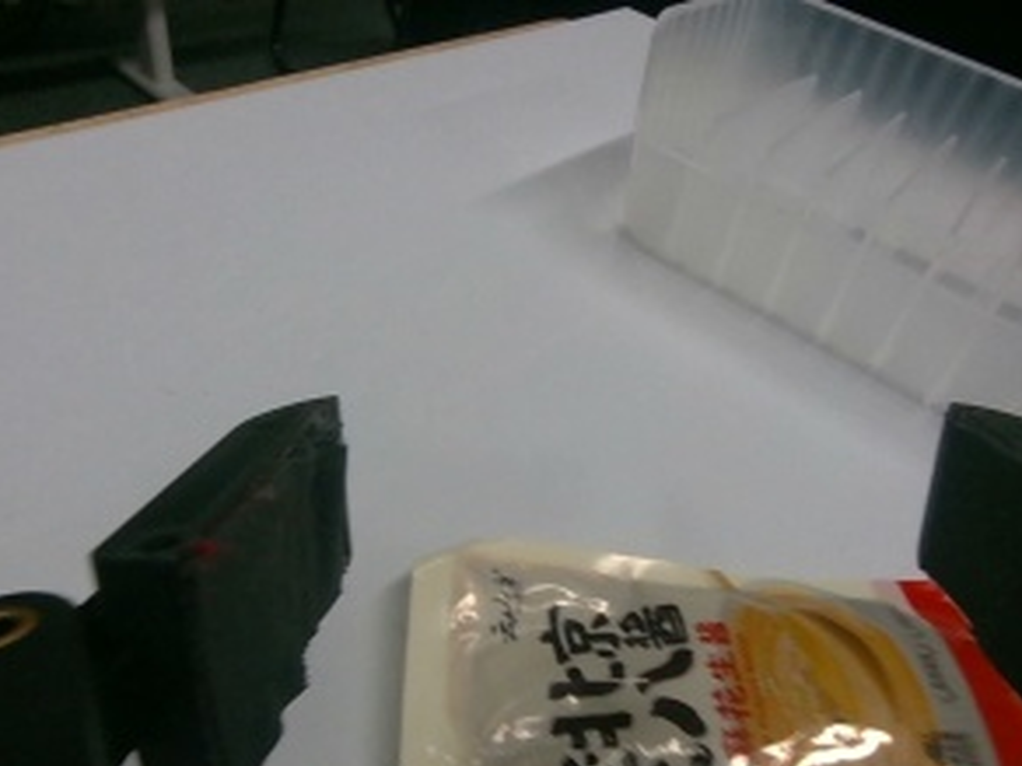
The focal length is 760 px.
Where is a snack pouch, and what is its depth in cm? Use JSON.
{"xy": [736, 697], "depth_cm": 17.4}
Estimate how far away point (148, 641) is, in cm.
6.2
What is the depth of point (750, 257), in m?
0.308
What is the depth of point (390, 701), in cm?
17.5
